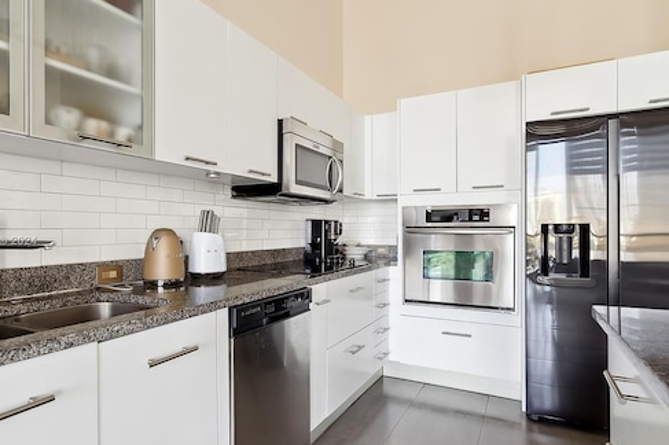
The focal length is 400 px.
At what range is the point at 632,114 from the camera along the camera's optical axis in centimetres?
246

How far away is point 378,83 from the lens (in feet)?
13.1

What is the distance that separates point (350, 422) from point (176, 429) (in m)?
1.46

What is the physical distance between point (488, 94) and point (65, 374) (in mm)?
2986

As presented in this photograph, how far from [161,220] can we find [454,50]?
9.82 ft

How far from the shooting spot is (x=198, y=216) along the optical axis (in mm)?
2238

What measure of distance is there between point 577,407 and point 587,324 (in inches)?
19.9

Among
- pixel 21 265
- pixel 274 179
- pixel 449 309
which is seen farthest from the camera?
pixel 449 309

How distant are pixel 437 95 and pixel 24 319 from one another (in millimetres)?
2883

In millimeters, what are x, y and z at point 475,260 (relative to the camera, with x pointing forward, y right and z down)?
(2901, 993, 275)

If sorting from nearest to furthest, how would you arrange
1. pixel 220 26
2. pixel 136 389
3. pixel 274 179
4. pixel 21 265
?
pixel 136 389 < pixel 21 265 < pixel 220 26 < pixel 274 179

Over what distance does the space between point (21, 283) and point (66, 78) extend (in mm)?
760

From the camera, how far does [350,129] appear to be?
3.31 m

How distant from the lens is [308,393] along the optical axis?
1.95m

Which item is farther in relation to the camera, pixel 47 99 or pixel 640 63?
pixel 640 63

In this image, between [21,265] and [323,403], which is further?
[323,403]

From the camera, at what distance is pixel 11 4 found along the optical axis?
111 centimetres

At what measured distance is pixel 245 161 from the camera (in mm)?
2082

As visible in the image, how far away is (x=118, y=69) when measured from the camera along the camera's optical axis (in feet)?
4.79

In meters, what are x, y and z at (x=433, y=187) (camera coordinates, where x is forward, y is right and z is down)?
(3.06, 0.73, -0.26)

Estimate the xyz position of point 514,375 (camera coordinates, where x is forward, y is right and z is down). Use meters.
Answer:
(2.77, 1.22, 1.05)

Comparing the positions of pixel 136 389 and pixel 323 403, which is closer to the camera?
pixel 136 389

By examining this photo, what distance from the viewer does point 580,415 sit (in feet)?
8.08
